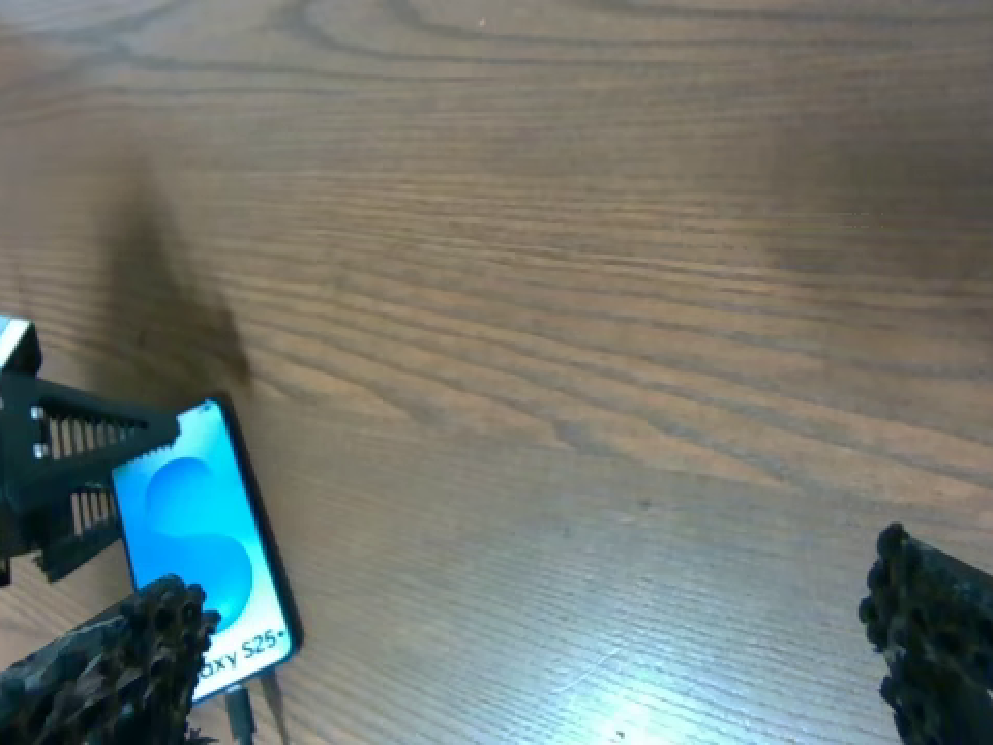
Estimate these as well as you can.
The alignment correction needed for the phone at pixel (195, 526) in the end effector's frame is 17.0 centimetres to the left and 15.5 centimetres down.
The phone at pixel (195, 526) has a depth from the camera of 36.0 centimetres.
